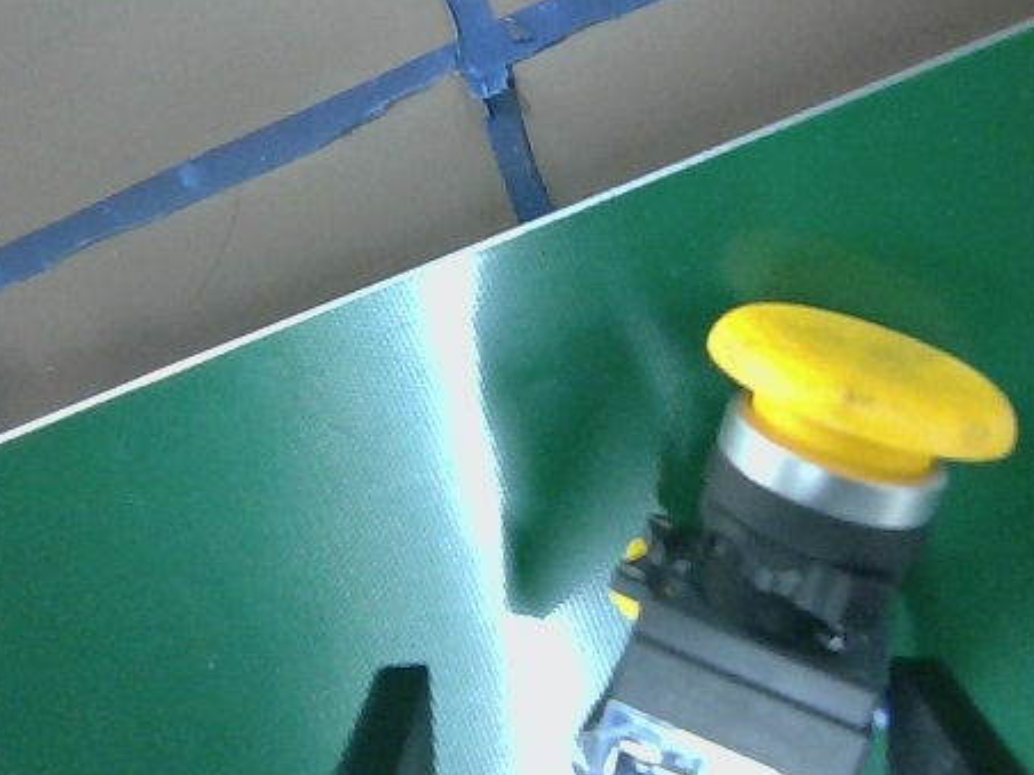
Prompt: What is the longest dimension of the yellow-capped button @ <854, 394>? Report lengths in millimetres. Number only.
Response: 42

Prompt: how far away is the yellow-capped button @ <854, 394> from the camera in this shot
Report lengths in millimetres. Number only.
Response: 136

